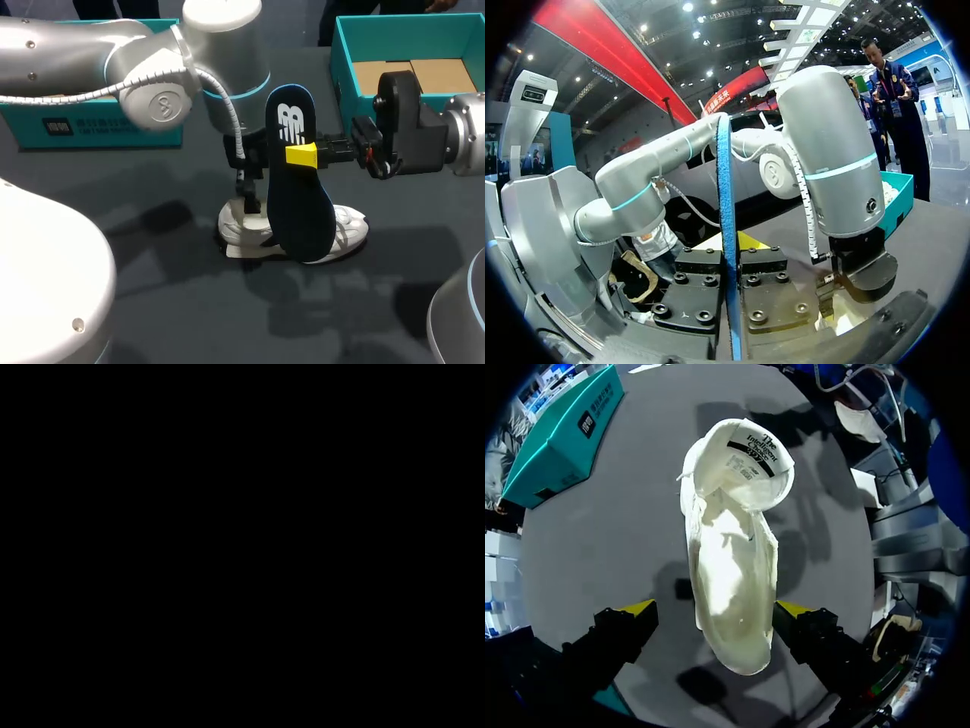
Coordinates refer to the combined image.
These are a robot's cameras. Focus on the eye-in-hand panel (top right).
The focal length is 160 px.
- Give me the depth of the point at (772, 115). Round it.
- Approx. 249 cm
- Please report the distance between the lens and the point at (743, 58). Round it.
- Approx. 526 cm
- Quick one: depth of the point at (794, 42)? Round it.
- Approx. 450 cm
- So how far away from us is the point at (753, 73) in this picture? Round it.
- Approx. 540 cm
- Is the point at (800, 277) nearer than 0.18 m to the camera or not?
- No
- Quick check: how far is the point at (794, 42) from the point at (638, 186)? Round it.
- Approx. 735 cm
